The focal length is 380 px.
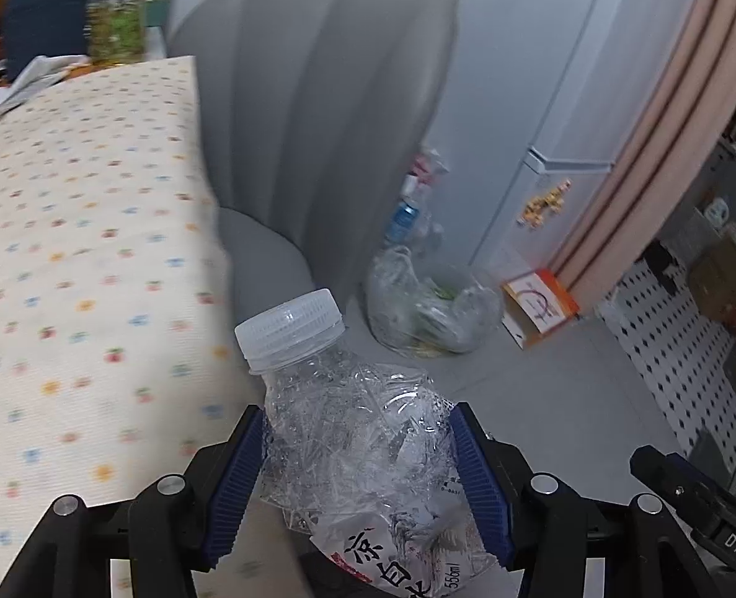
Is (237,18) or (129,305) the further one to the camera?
(237,18)

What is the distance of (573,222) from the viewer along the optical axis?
1.135 meters

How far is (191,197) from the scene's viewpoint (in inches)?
9.00

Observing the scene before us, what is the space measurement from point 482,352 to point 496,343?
0.074 metres

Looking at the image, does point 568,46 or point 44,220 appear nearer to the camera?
point 44,220

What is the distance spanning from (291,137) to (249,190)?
5.42 inches

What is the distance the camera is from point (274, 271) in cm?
58.7

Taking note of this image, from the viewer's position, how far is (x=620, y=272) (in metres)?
1.102

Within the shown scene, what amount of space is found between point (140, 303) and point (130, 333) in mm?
18

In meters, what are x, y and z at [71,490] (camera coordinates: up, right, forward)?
(-0.074, -0.117, 0.102)

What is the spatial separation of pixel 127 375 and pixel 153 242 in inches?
3.31

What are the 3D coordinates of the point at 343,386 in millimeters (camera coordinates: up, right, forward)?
(-28, -8, 120)

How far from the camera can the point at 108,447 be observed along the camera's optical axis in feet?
0.388

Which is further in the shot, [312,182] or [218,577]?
[312,182]

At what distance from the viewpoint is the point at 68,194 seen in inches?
7.91

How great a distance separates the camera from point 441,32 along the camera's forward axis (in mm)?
361

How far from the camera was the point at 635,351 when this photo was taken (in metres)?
1.312

